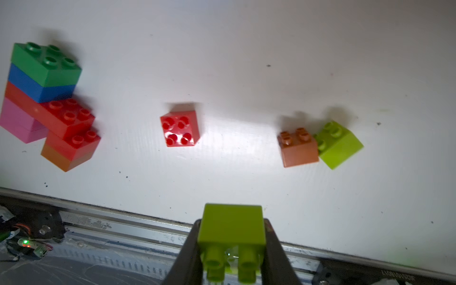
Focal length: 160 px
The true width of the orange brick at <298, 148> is 31mm.
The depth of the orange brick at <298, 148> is 143mm.
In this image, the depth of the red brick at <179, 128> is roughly 161mm.
